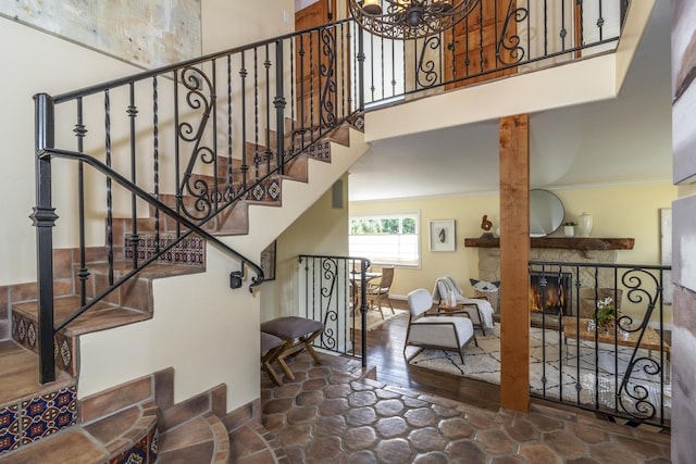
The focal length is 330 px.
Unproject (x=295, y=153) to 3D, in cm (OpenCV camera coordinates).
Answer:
(-39, -57, 242)

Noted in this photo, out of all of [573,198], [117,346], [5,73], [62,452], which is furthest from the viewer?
[573,198]

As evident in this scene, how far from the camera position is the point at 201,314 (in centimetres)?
162

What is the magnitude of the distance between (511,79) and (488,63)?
5.03 ft

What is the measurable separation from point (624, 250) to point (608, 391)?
325 cm

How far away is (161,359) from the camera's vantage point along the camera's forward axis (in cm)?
146

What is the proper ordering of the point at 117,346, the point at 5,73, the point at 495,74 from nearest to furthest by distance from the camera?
the point at 117,346
the point at 5,73
the point at 495,74

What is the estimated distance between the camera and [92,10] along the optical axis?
2.14 meters

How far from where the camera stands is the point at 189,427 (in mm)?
1489

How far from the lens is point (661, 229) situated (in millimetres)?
5324

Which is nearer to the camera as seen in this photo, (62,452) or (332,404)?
(62,452)

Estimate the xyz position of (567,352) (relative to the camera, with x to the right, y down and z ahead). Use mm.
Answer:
(2905, 1601, 4371)

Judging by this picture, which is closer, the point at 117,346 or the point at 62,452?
the point at 62,452

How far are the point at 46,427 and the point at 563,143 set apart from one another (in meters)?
4.05

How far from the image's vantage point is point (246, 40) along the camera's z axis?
10.4ft

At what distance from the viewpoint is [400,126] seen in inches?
110

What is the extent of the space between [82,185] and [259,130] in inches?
85.5

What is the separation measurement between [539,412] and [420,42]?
13.9 ft

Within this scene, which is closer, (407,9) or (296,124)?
(407,9)

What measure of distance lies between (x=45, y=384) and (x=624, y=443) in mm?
2780

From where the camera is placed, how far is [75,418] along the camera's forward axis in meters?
1.19

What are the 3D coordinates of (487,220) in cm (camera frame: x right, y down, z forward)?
(290, -25, 684)

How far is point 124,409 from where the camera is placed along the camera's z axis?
4.30 ft
